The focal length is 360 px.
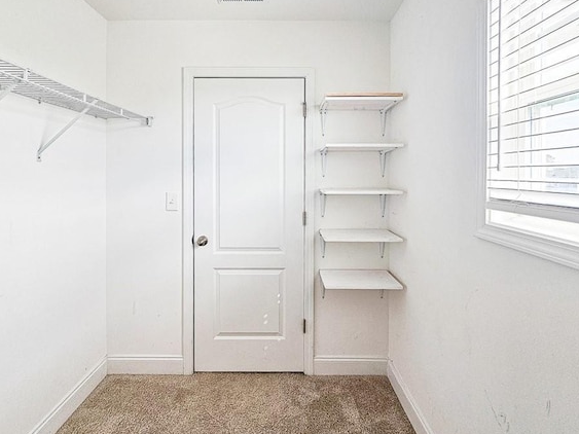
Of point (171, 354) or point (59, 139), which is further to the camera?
point (171, 354)

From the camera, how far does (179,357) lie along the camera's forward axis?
2.54 m

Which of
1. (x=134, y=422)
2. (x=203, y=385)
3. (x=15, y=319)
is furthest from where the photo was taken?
(x=203, y=385)

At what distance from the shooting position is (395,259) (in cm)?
241

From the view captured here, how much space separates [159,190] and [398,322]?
6.00ft

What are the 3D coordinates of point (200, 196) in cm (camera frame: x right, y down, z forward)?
(-63, -14, 248)

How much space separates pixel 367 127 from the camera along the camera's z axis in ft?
8.13

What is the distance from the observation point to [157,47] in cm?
242

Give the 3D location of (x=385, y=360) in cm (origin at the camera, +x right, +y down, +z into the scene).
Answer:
(67, 100, 256)

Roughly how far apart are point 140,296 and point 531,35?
254cm

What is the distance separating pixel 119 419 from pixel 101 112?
1.83 meters

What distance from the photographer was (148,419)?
6.75ft

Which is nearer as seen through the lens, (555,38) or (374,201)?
(555,38)

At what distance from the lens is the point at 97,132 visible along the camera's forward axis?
2326 millimetres

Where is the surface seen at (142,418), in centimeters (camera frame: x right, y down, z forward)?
(-85, 115, 207)

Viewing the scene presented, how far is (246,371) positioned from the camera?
2561mm

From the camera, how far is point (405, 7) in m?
2.15

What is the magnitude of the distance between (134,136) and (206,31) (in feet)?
2.87

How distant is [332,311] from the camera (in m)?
2.56

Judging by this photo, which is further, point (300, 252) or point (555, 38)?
point (300, 252)

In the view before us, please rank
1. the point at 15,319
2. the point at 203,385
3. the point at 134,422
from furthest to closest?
the point at 203,385, the point at 134,422, the point at 15,319

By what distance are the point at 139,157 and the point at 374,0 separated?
183 cm

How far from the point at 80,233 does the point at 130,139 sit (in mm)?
719
